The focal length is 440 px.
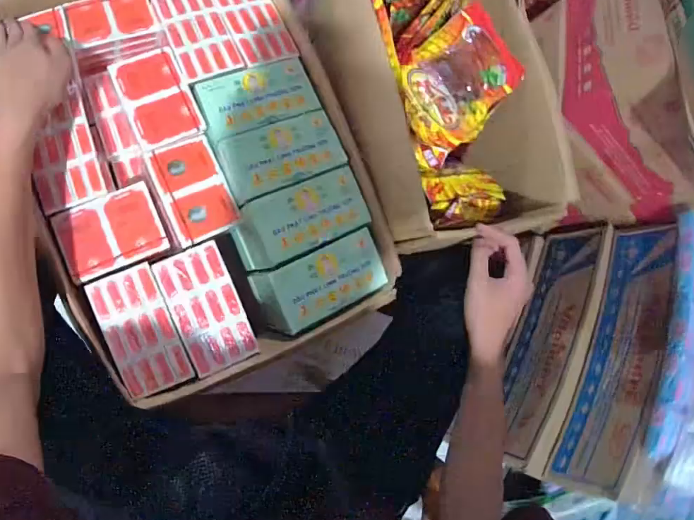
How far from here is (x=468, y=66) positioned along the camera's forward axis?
56.8 centimetres

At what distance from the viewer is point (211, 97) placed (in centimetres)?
44.2

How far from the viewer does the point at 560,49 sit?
69.2 cm

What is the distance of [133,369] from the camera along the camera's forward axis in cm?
39.3

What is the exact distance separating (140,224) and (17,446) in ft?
0.851

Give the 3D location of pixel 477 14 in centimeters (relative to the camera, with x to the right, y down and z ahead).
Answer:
(21.9, -35.3, 56.4)

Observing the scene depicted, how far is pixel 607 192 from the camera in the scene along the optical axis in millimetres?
734

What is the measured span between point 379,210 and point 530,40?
0.403 meters

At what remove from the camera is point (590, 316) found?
78.0cm

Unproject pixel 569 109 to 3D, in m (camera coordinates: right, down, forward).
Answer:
(0.388, -0.229, 0.632)

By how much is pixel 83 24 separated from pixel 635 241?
3.384 feet

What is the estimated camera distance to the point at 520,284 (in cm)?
46.8

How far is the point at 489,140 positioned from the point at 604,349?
1.499 ft

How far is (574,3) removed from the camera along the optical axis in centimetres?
68.5

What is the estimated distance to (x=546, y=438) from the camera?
0.725 m

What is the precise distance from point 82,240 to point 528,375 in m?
0.817

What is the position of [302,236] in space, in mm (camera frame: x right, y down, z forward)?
(-49, -25, 472)
